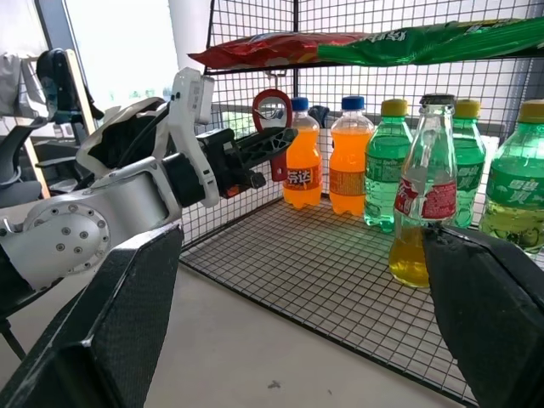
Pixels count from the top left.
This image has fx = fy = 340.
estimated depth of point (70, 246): 23 centimeters
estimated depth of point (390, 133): 37 centimeters
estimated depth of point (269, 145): 32 centimeters
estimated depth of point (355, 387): 23 centimeters
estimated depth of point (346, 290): 32 centimeters
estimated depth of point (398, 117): 37 centimeters
